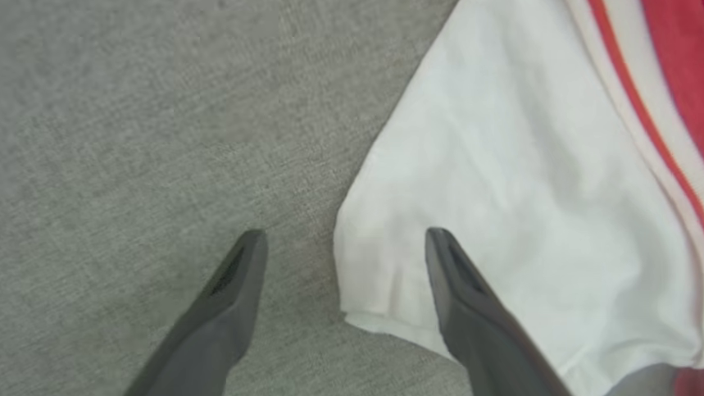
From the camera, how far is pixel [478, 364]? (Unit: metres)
0.074
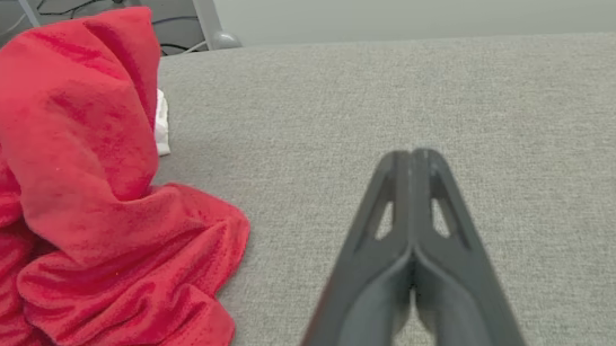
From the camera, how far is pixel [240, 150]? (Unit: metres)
0.362
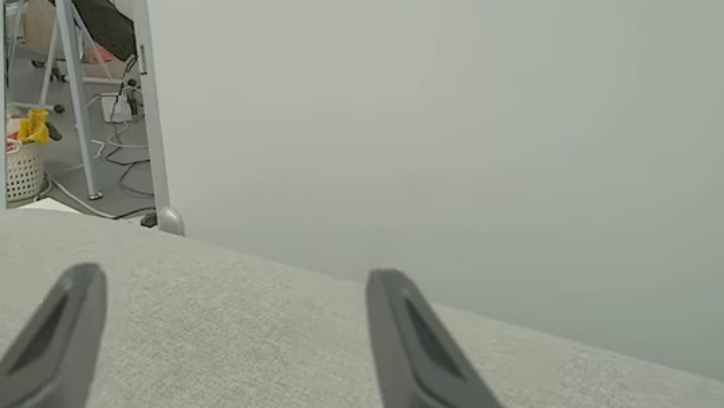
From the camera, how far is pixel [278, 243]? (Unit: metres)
0.762
